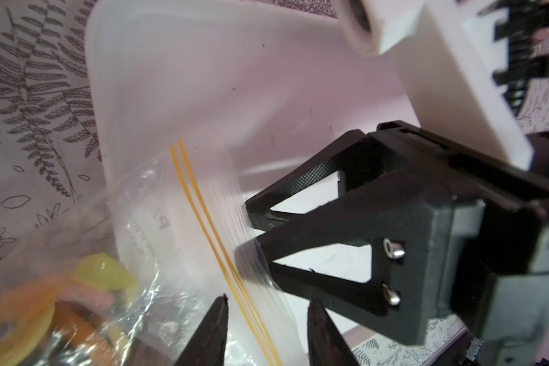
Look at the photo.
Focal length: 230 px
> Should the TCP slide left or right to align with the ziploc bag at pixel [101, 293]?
I'd say left.
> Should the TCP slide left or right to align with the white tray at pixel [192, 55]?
I'd say left.
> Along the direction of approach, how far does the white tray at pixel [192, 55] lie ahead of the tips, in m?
The white tray at pixel [192, 55]: 0.086 m.
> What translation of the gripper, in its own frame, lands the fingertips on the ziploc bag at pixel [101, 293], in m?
You'd move 0.093 m to the left, 0.024 m down and 0.023 m forward.
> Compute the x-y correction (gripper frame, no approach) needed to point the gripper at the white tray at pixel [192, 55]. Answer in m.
The in-plane displacement from the gripper axis to the white tray at pixel [192, 55] amounts to 0.045 m to the left and 0.086 m up.
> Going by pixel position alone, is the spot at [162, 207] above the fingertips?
Yes.
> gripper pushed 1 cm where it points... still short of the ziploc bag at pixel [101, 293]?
Yes.
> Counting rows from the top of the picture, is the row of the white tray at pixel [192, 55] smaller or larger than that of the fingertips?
The row number is smaller for the white tray at pixel [192, 55].
